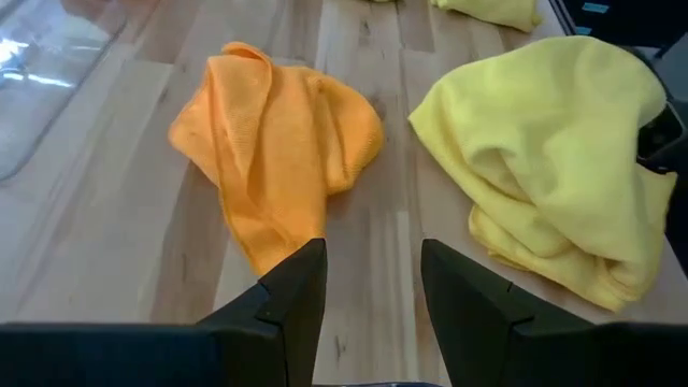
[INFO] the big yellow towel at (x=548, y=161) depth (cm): 23.5
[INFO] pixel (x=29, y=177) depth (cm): 25.0
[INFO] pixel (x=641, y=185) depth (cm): 22.9
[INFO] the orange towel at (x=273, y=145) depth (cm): 26.0
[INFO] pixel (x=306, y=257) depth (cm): 8.8
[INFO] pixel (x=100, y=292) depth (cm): 21.7
